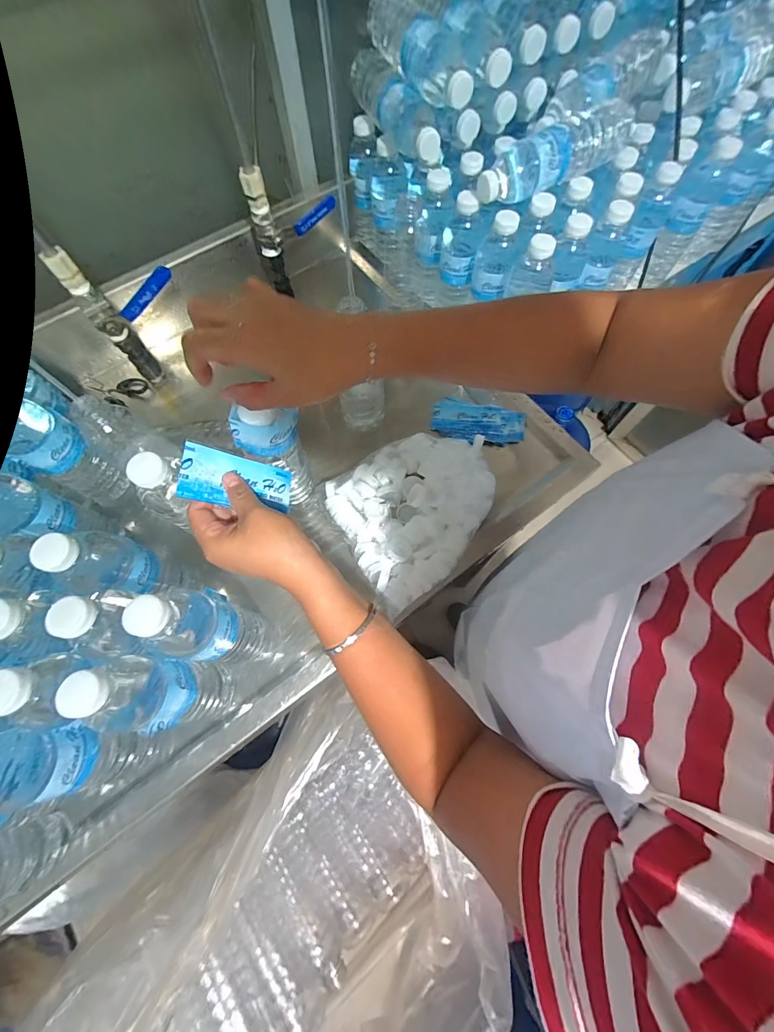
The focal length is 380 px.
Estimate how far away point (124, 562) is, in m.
0.37
